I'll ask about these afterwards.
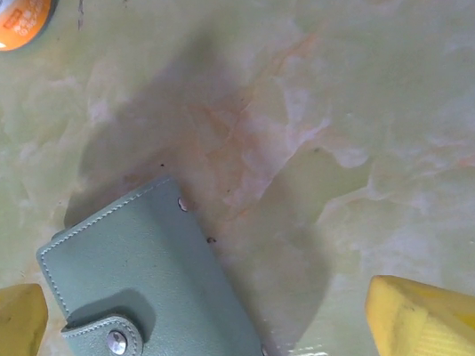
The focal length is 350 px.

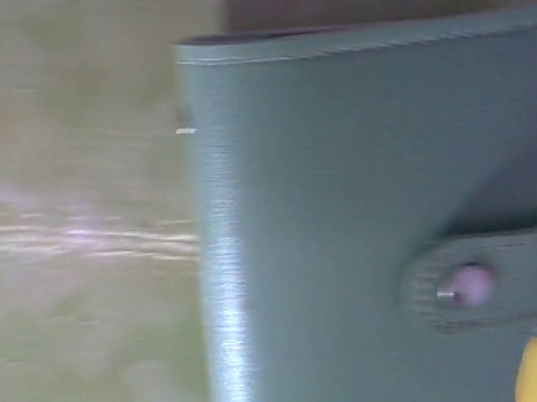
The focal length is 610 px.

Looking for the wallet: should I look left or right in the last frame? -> right
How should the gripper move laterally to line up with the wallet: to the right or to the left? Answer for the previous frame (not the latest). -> left
